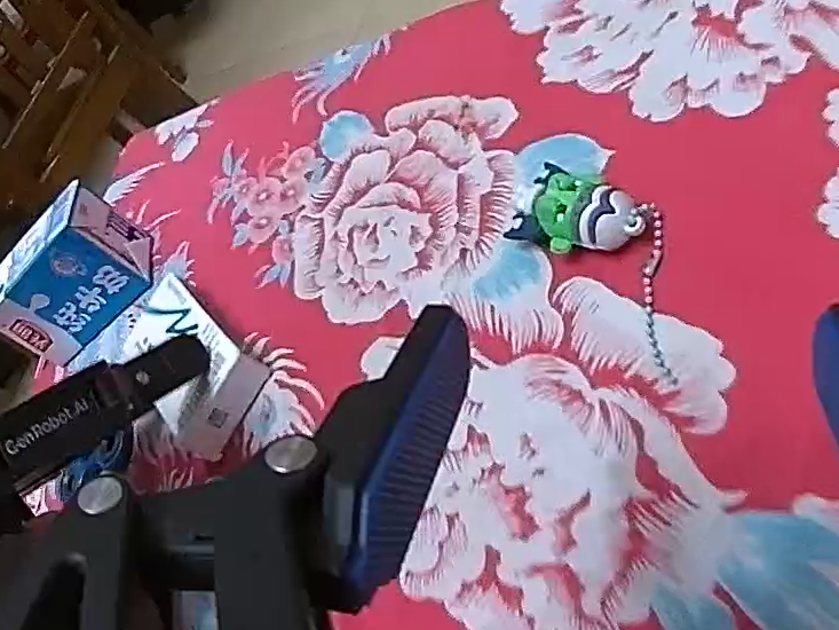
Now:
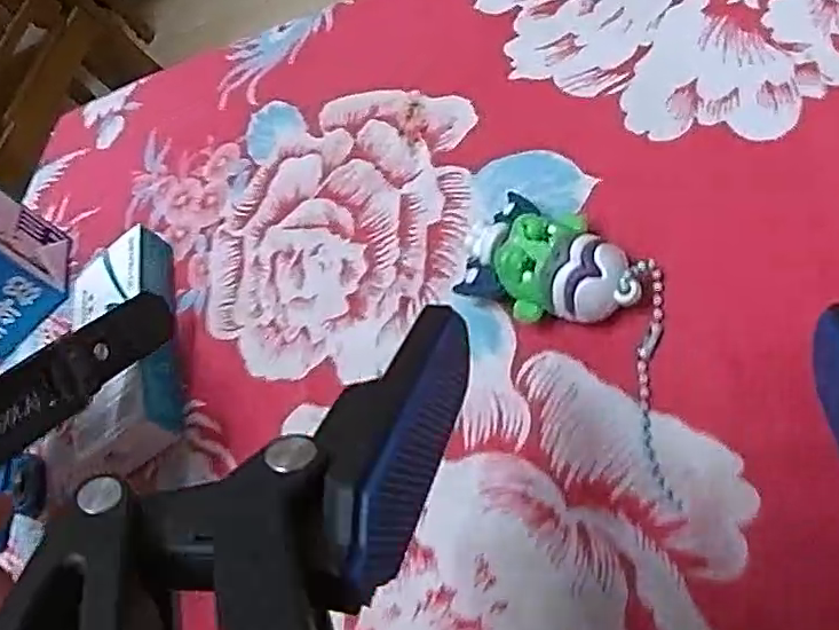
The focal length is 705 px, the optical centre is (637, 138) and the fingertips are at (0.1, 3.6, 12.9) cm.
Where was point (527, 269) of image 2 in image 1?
[560, 212]
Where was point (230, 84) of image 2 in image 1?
[301, 100]
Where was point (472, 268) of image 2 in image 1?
[517, 218]
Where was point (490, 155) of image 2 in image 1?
[528, 140]
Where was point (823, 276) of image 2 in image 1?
[781, 211]
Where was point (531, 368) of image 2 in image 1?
[564, 290]
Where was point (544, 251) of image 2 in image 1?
[572, 198]
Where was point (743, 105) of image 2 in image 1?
[722, 92]
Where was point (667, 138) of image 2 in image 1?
[665, 118]
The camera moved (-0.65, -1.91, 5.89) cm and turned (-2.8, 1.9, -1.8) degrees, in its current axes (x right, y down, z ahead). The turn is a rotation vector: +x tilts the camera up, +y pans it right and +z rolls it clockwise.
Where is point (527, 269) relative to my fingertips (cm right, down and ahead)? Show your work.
Match in image 1: (560, 212)
Lens distortion: small
Corrected for the turn = (560, 212) rotated by (2.8, -1.9, 1.8) degrees = (535, 175)
Parallax in y = 175 - 269 = -94 px
Pixels from centre = 175 - 138 = 37 px
Depth = (focal length * move down - pixels from centre * move ahead) / parallax = (705 * (-1.91) - 37 * 5.89) / (-94) = (-1346.55 - 217.93) / (-94) = -1564.48 / (-94) = 16.6 cm
Right of the camera = (x - centre x) * depth / focal length = (527 - 637) * 16.6 / 705 = -2.6 cm
Down from the camera = (y - centre y) * depth / focal length = (269 - 138) * 16.6 / 705 = 3.1 cm
Offset = (right, down, depth) - fingertips = (-2.6, 3.1, 16.6) - (0.1, 3.6, 12.9) = (-2.7, -0.5, 3.7) cm
Would closing now pinch that exact spot? no
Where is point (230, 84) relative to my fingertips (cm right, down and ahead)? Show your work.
Match in image 1: (301, 100)
Lens distortion: too large to triangulate
Depth by eye: about 28.8 cm
Right of the camera: about -18.9 cm
Down from the camera: about -2.5 cm
Offset = (right, down, depth) - fingertips = (-18.9, -2.5, 28.8) - (0.1, 3.6, 12.9) = (-19.0, -6.1, 15.9) cm
Would closing now pinch that exact spot? no
